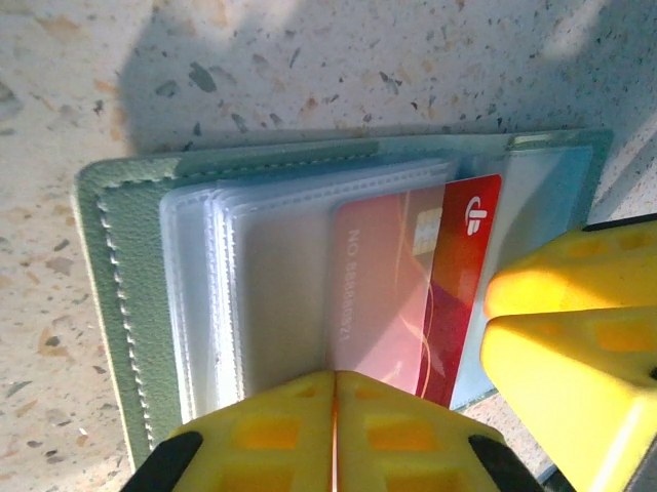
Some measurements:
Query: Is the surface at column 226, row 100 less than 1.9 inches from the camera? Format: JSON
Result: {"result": false}
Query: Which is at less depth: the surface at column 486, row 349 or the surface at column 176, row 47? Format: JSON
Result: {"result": "surface at column 176, row 47"}
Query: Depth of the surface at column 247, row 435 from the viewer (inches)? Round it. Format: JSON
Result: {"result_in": 3}
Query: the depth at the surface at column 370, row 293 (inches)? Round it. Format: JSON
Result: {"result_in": 4}
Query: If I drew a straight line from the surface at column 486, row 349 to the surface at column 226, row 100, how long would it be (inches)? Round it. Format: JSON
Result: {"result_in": 3}
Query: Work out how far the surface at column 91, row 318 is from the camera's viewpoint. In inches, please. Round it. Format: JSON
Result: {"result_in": 3}
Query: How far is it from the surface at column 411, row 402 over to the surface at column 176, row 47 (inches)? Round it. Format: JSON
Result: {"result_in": 3}
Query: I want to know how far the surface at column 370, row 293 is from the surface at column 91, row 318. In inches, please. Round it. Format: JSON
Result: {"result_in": 2}
